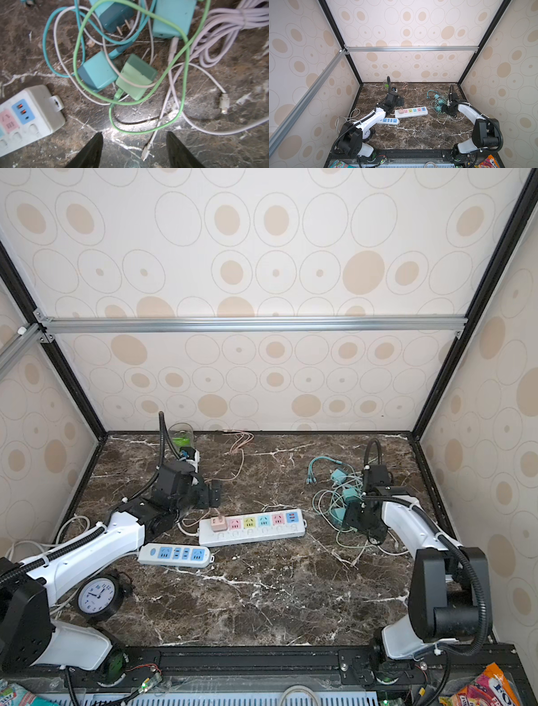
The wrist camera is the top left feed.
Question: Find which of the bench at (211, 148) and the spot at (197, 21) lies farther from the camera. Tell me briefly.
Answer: My answer is the bench at (211, 148).

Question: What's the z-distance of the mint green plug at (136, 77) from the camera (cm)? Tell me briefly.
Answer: The mint green plug at (136, 77) sits about 11.7 cm away.

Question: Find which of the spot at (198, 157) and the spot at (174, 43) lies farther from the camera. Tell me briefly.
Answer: Farther: the spot at (198, 157)

